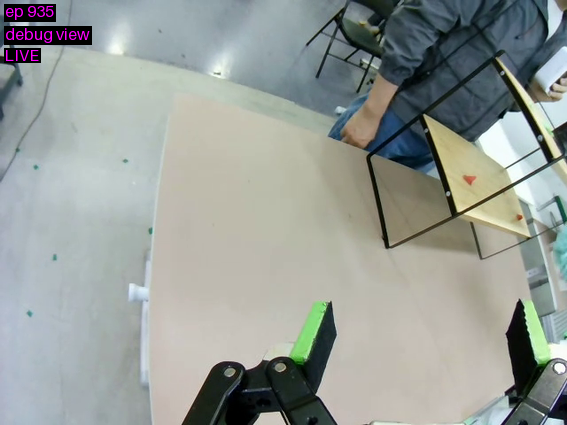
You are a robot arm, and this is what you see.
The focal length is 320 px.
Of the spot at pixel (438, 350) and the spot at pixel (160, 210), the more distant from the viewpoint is the spot at pixel (438, 350).
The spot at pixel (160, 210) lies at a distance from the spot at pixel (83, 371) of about 78.4 cm.
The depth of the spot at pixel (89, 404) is 77.8 cm.
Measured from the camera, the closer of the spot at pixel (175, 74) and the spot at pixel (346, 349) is the spot at pixel (346, 349).
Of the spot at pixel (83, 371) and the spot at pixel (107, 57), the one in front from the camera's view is the spot at pixel (83, 371).
